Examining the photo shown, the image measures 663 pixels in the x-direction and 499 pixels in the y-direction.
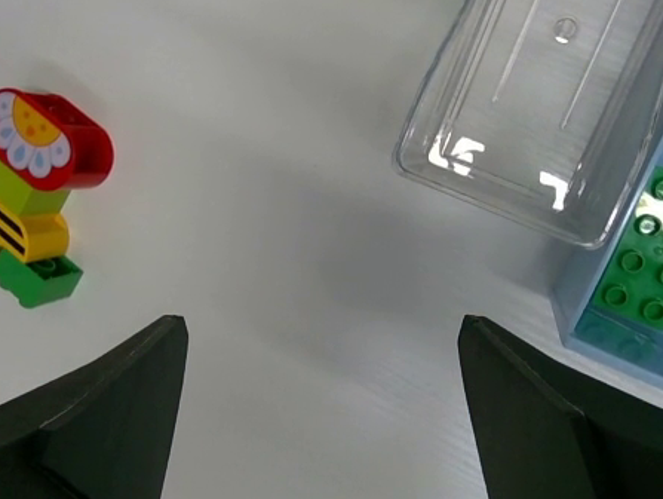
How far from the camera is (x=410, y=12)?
26.7cm

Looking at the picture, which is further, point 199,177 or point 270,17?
point 199,177

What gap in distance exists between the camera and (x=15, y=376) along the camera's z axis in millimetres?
361

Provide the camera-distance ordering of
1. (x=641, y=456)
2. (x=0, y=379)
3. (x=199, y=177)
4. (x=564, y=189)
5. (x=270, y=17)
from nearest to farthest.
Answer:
(x=641, y=456) < (x=564, y=189) < (x=270, y=17) < (x=199, y=177) < (x=0, y=379)

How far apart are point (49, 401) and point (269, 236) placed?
0.214 metres

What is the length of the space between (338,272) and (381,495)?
0.119 m

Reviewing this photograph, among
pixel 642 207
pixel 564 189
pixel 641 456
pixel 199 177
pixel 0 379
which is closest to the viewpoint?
pixel 641 456

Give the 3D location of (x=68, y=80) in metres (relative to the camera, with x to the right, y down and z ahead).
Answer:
(-0.146, -0.094, 0.322)

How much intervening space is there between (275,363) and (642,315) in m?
0.177

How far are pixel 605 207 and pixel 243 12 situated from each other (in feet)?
0.632

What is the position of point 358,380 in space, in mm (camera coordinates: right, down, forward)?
(14, 67, 298)

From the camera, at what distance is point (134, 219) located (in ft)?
1.057

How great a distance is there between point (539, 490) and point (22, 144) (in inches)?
11.65

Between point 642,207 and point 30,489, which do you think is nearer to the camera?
point 30,489

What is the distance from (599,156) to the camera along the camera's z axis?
0.252m

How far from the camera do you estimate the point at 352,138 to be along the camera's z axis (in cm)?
28.2

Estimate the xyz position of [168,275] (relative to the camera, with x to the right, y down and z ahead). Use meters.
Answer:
(-0.090, 0.014, 0.321)

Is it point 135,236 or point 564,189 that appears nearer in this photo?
point 564,189

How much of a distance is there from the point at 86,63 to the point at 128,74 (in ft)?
0.089

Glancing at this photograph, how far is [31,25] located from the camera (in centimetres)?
32.4

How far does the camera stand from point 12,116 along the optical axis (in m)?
0.298

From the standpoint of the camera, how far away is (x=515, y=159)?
0.263 meters

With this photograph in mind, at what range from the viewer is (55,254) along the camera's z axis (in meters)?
0.330
